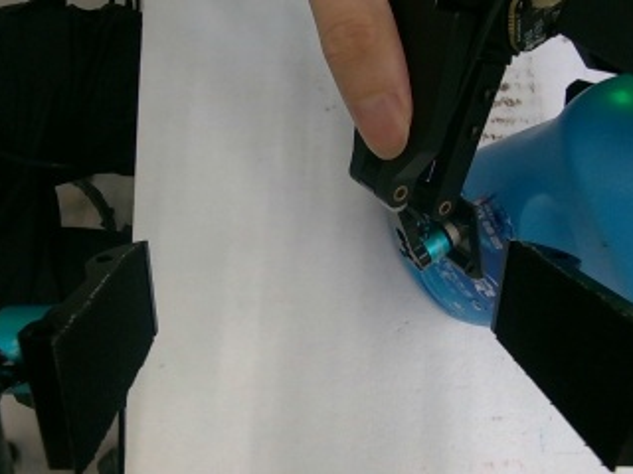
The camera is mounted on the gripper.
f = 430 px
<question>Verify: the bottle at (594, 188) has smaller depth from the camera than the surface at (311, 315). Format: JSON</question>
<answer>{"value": true}</answer>
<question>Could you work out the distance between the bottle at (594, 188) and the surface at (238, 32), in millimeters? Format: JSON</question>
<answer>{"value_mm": 234}</answer>
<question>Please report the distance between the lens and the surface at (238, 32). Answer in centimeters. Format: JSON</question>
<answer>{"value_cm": 27.9}</answer>
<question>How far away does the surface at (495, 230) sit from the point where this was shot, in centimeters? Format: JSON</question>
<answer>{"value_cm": 17.2}</answer>
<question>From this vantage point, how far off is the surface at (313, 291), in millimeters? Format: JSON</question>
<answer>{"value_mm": 266}</answer>
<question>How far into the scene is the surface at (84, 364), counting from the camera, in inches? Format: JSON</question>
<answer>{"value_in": 2.6}</answer>
